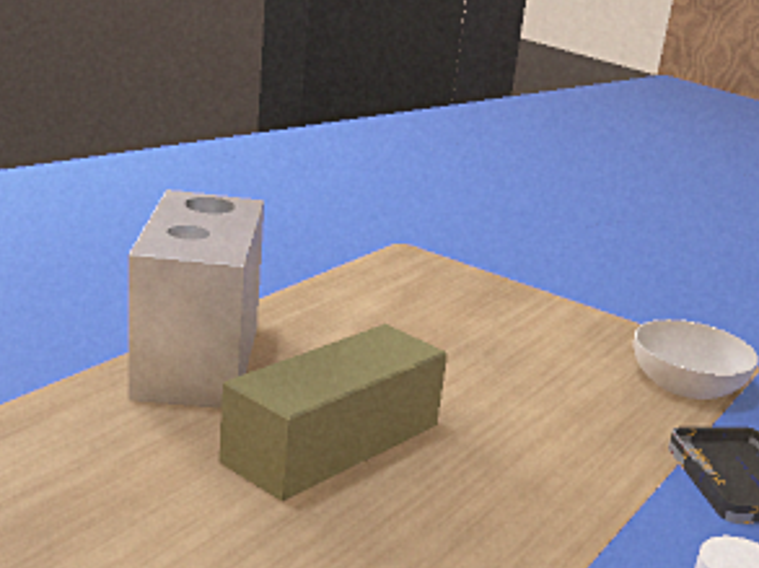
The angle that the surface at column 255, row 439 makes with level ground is 90 degrees.
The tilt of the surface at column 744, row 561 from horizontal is 0 degrees.
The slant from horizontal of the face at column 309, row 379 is 0 degrees.
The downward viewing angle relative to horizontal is 22 degrees.
